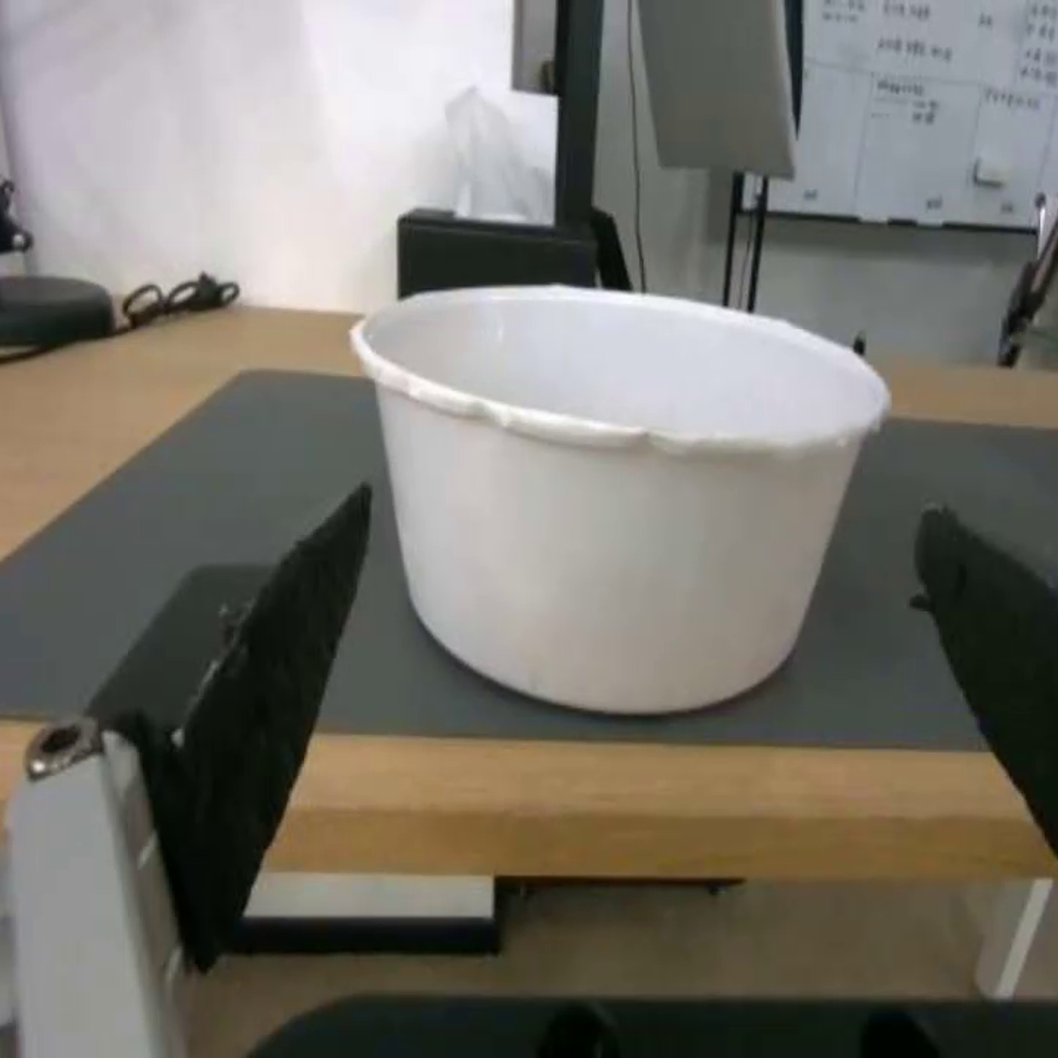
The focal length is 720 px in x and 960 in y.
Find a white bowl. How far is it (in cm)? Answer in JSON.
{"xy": [622, 465], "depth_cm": 22.7}
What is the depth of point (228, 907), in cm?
8.6
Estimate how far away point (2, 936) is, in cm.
7.1
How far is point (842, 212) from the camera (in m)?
2.84
